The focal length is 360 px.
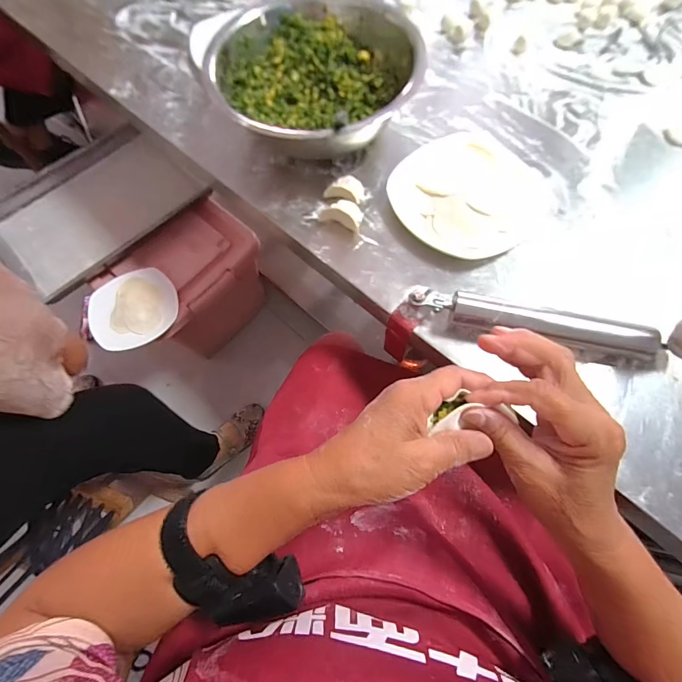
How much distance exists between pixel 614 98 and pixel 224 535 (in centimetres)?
73.9

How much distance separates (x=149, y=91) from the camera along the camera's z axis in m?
0.55

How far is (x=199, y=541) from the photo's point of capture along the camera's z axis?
0.752 ft

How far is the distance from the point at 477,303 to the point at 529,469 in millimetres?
195

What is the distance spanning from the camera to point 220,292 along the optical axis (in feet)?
2.67

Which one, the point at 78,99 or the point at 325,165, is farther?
the point at 78,99

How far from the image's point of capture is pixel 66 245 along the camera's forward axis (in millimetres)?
795

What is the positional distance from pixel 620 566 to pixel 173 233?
0.91 meters

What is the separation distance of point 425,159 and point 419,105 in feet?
0.41

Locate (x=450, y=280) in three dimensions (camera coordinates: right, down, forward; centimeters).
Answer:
(13.0, -7.2, 42.7)

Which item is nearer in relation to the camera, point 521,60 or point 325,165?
point 325,165

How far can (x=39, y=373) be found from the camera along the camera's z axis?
0.41m

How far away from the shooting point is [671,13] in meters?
0.59

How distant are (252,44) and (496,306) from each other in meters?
0.50

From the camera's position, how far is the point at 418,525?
0.35m

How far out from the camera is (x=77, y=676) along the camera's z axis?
18.9 cm

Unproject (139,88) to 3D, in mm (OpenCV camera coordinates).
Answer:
(-312, -392, 555)

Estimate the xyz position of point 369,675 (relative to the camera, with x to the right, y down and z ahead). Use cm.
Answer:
(1.6, 18.8, 20.1)

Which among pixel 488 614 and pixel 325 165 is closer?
pixel 488 614

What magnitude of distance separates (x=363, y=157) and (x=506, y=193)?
0.652 ft

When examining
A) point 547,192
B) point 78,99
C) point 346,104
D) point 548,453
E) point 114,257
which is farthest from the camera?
point 78,99

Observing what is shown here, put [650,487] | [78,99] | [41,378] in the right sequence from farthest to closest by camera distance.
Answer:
[78,99]
[41,378]
[650,487]

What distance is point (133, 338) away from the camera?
0.73 meters
